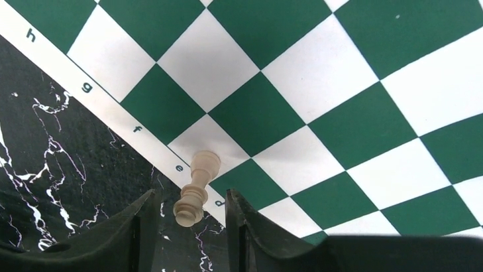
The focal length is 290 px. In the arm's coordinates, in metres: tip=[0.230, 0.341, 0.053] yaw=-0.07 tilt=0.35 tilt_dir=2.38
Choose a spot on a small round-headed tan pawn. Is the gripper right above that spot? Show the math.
Small round-headed tan pawn: at (206, 162)
Spot straight below the gripper: (190, 196)
Offset right in the picture ≈ 0.001 m
Offset up in the picture ≈ 0.002 m
Picture right, in the arm's axes = (cos(yaw), sin(yaw)) = (cos(-0.07), sin(-0.07)) = (0.998, -0.070)
Picture up, in the arm's axes = (-sin(yaw), cos(yaw)) = (0.070, 0.998)
Move = offset right * picture right + offset up * picture up = 0.001 * (0.998, -0.070) + 0.002 * (0.070, 0.998) = (0.001, 0.002) m
New position = tip + move = (0.230, 0.341) + (0.001, 0.002) = (0.231, 0.343) m
Distance to move = sqrt(0.001^2 + 0.002^2) = 0.002 m
Lined up (within 0.02 m)? 0.002 < 0.02, so yes
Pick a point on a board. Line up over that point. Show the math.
Board: at (327, 89)
Spot straight below the gripper: (190, 196)
Offset right in the picture ≈ 0.058 m
Offset up in the picture ≈ 0.050 m
Picture right, in the arm's axes = (cos(yaw), sin(yaw)) = (cos(-0.07), sin(-0.07)) = (0.998, -0.070)
Picture up, in the arm's axes = (-sin(yaw), cos(yaw)) = (0.070, 0.998)
Move = offset right * picture right + offset up * picture up = 0.058 * (0.998, -0.070) + 0.050 * (0.070, 0.998) = (0.061, 0.046) m
New position = tip + move = (0.230, 0.341) + (0.061, 0.046) = (0.291, 0.387) m
Distance to move = sqrt(0.061^2 + 0.046^2) = 0.076 m
Already lined up (within 0.02 m)? 0.076 >= 0.02, so no
